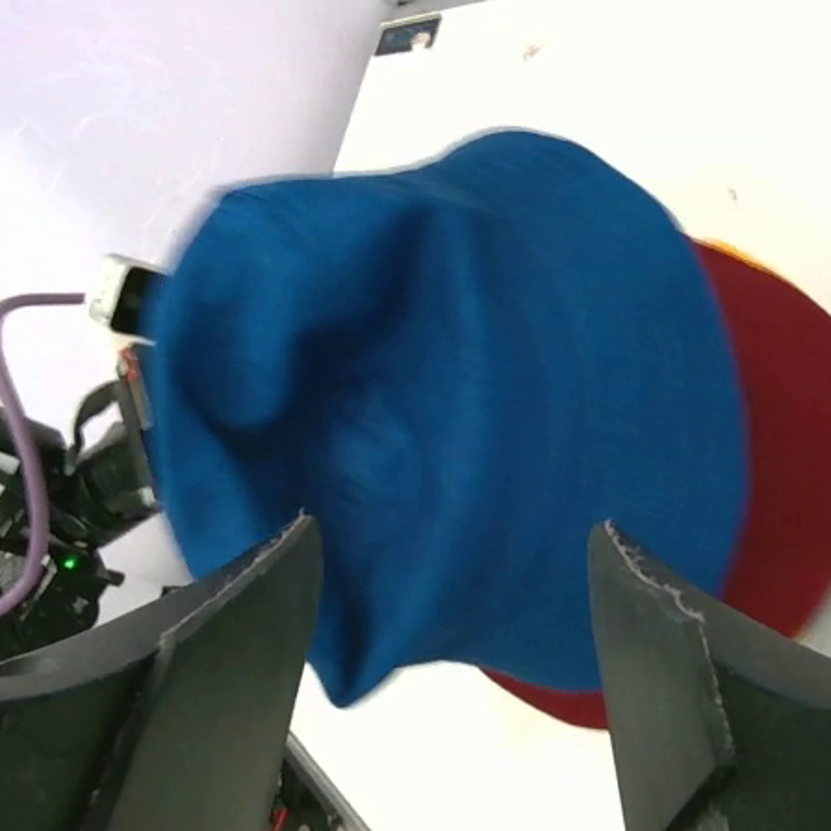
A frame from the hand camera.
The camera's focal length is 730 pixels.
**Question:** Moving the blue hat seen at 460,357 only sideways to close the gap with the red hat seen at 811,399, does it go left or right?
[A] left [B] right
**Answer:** [B]

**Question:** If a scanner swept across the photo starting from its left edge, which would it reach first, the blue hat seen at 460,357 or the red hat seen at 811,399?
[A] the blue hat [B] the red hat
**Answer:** [A]

